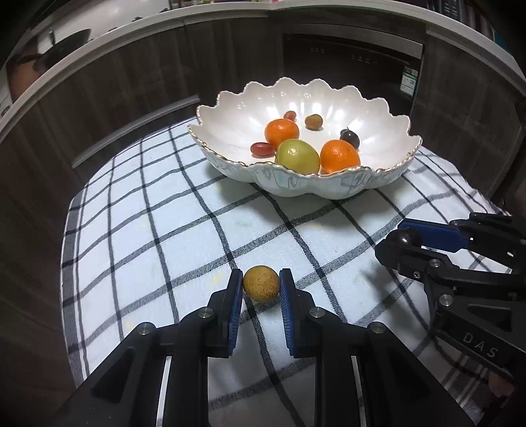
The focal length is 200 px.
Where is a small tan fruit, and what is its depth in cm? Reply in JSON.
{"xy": [261, 283], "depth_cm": 10.9}
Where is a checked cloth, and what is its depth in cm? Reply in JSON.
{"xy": [164, 230], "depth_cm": 19.5}
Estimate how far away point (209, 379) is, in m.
0.110
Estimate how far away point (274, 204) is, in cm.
20.7
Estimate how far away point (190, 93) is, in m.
0.642
